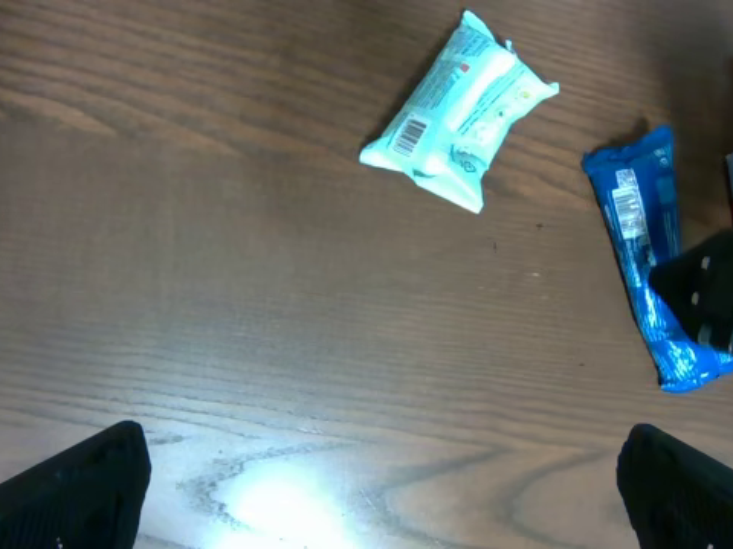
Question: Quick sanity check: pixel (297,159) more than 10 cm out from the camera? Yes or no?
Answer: Yes.

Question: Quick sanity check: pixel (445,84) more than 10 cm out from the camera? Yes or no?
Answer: Yes.

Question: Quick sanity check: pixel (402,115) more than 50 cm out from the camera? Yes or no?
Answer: No.

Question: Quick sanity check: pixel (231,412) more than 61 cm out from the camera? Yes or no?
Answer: No.

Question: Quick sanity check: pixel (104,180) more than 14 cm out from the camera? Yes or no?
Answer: Yes.

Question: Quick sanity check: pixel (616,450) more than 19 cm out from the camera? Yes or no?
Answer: Yes.

